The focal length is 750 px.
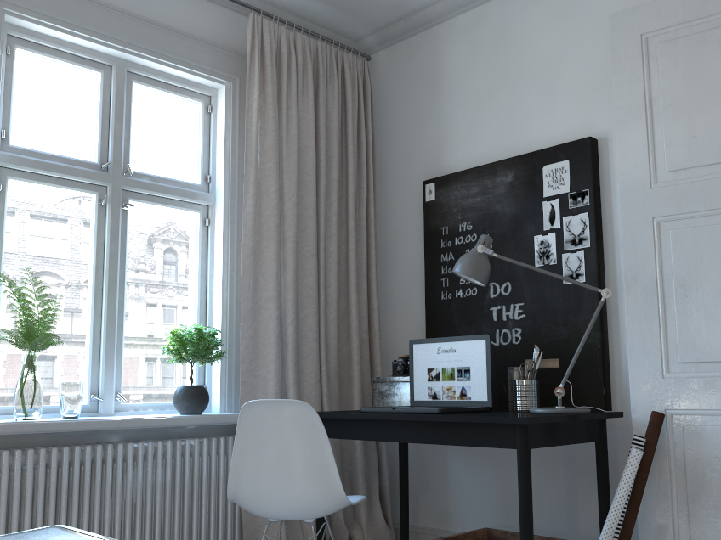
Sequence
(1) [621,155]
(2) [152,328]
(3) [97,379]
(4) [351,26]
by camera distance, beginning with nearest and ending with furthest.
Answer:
1. (1) [621,155]
2. (3) [97,379]
3. (2) [152,328]
4. (4) [351,26]

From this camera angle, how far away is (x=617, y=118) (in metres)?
2.98

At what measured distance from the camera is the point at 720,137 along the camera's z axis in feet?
8.96

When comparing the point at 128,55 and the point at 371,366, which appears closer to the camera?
the point at 128,55

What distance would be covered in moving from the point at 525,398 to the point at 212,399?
146cm

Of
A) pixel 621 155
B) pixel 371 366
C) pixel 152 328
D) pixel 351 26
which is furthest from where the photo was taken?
pixel 351 26

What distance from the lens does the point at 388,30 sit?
13.5 feet

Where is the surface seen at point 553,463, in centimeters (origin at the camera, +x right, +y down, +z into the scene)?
(83, 83, 321)

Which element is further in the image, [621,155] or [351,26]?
[351,26]

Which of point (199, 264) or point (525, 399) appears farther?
point (199, 264)

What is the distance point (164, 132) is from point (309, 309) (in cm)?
109

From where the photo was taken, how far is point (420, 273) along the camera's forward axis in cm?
388

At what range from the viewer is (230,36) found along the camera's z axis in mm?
3798

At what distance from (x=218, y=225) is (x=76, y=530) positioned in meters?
1.76

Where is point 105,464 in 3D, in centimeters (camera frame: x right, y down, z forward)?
(-101, 77, 297)

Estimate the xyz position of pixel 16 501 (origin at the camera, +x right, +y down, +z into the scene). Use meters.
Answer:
(-1.23, 0.83, 2.69)

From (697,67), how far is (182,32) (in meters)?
2.26

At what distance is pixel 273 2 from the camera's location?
12.7ft

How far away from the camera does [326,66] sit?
395 centimetres

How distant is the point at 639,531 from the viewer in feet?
8.96

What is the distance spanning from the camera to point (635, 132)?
292cm

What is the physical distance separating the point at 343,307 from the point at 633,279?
1.50 meters

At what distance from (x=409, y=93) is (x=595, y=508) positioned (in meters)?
2.29
